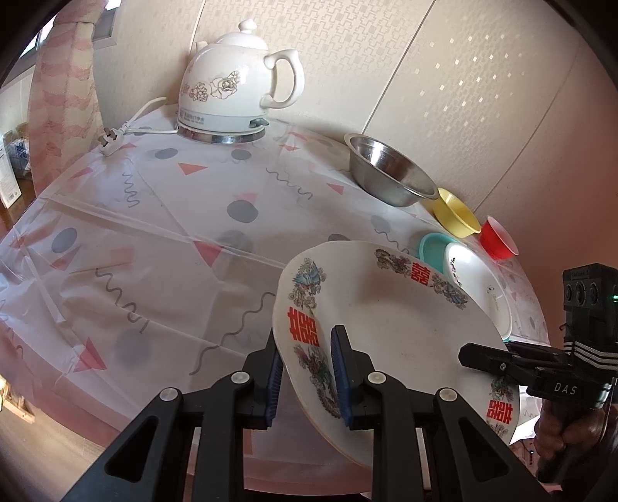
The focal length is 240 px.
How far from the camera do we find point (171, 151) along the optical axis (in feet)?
0.79

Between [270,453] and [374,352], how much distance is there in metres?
0.10

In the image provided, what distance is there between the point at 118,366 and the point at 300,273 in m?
0.13

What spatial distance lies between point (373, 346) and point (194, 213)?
187 millimetres

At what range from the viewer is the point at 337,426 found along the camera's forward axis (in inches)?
3.02

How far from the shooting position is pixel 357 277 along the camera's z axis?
17.8 cm

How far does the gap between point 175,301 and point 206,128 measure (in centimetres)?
25.9

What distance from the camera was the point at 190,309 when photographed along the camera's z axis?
0.477 feet

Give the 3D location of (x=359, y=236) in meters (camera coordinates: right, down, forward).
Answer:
(0.057, -0.038, 0.259)

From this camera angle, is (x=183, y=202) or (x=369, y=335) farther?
(x=183, y=202)

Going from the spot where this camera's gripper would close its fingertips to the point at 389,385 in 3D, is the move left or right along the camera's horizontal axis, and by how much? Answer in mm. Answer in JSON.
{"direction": "right", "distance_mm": 28}

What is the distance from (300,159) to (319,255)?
0.752ft

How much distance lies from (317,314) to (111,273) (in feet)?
0.51

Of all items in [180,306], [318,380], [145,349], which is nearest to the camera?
[318,380]

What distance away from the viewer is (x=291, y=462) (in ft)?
0.35

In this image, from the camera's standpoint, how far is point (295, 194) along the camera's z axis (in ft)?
0.87

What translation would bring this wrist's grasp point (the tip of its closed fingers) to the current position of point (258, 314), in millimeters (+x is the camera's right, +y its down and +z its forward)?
(-34, -4, 32)

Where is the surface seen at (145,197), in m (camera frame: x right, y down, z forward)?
(-0.160, -0.072, 0.187)

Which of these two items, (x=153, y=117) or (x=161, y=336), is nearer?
(x=161, y=336)

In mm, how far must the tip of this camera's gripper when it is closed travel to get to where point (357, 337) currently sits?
44

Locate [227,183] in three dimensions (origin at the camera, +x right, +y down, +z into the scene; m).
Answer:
(-0.087, -0.094, 0.237)

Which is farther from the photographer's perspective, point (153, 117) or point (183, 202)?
point (153, 117)

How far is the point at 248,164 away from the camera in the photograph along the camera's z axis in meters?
0.27

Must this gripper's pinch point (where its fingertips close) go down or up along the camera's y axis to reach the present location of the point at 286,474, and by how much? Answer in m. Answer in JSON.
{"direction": "down", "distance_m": 0.085}

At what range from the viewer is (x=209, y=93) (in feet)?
0.74

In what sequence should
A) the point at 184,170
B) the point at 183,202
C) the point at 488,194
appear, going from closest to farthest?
the point at 183,202 → the point at 184,170 → the point at 488,194

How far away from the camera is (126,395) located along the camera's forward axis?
9.5 cm
